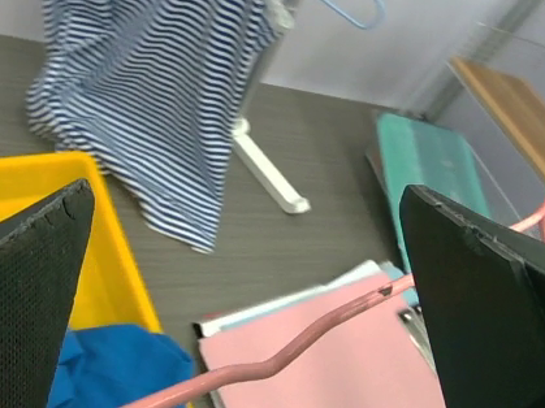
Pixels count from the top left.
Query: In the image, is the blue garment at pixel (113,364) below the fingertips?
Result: Yes
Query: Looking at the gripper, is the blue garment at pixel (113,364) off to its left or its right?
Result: Left
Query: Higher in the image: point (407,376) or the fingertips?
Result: The fingertips
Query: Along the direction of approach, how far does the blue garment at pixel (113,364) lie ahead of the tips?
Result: Roughly 5.0 cm
